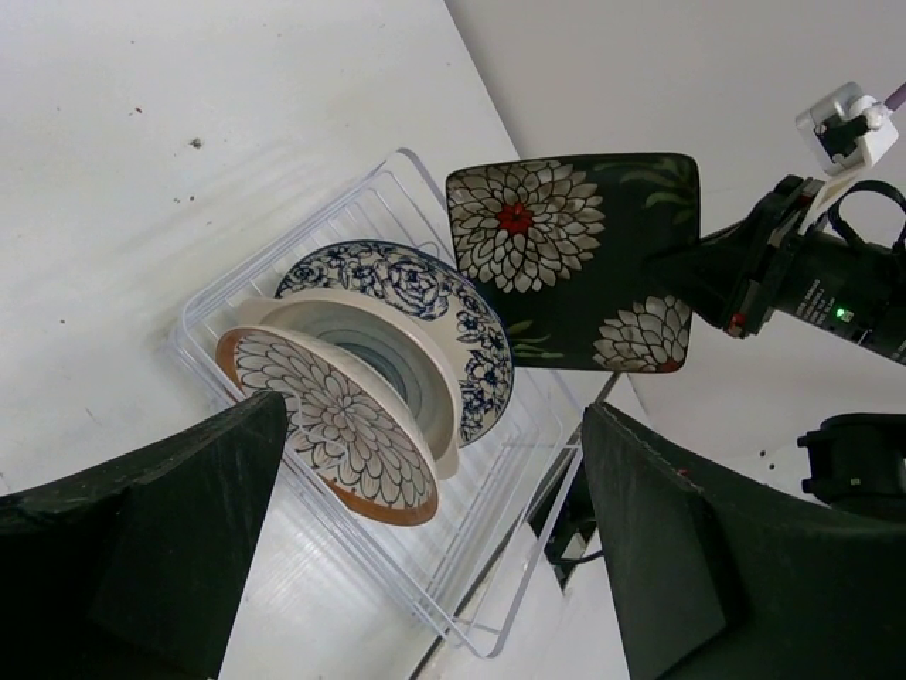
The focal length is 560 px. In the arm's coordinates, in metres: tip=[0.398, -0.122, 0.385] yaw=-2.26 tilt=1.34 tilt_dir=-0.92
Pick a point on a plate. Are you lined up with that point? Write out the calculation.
Plate: pixel (354, 431)
Where the gripper would land if lowered straight down: (93, 495)
Error right in the image ≈ 0.152 m
Error up in the image ≈ 0.056 m
Image right, in the arm's axes = (cos(yaw), sin(yaw)) = (cos(-2.26), sin(-2.26)) = (-0.636, -0.772)
Image up, in the arm's axes = (-sin(yaw), cos(yaw)) = (0.772, -0.636)
Move = error right · image right + error up · image up = 0.152 · (-0.636, -0.772) + 0.056 · (0.772, -0.636) = (-0.053, -0.153) m
Goal = tip + move = (0.398, -0.122) + (-0.053, -0.153) = (0.345, -0.275) m
Distance to move = √((-0.053)² + (-0.153)²) = 0.162 m
Lined up (within 0.02 m)? 0.162 ≥ 0.02, so no
